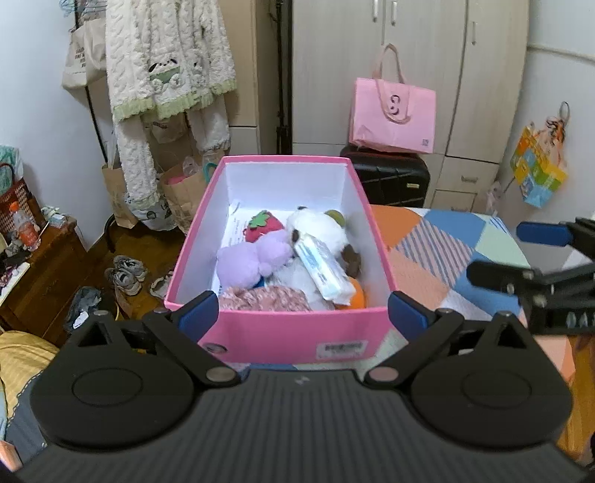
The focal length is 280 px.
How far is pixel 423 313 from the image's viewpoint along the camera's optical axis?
9.8 cm

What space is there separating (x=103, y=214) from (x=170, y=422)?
156.0 cm

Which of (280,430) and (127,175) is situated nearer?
(280,430)

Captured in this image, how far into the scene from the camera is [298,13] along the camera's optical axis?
2.589 feet

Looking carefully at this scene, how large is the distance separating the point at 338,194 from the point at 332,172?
0.04 m

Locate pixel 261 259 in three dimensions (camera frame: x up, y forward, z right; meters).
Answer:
(-0.035, 0.320, -0.045)

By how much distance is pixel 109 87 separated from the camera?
22.46 inches

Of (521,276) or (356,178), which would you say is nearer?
(521,276)

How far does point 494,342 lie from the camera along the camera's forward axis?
0.206ft

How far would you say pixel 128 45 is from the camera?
529 millimetres

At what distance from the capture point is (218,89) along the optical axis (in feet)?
3.09

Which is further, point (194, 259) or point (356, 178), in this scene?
point (356, 178)

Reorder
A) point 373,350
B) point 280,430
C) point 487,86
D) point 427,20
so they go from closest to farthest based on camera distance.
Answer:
1. point 280,430
2. point 373,350
3. point 427,20
4. point 487,86

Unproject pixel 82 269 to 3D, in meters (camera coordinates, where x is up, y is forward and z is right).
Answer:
(-0.145, 0.775, -0.794)

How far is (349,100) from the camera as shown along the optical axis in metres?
1.00

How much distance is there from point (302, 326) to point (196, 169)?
101.8 cm

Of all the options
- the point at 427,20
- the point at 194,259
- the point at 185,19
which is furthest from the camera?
the point at 427,20

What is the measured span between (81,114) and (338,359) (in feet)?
4.74

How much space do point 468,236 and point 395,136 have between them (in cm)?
59.5

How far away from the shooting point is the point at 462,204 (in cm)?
126.2

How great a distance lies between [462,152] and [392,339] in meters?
1.12

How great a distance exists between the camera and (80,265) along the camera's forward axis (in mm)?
762

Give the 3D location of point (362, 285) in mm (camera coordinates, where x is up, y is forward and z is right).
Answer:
(-72, 341, 78)
